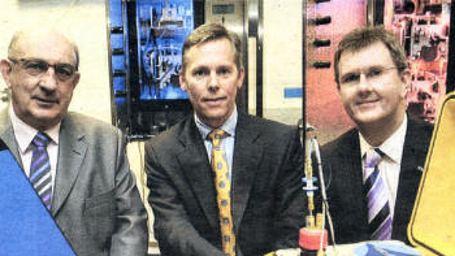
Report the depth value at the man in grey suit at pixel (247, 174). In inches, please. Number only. 51.1
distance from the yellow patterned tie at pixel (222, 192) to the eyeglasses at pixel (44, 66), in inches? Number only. 20.1
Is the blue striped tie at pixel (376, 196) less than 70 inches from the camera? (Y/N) Y
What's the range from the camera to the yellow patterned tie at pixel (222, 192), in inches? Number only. 51.3
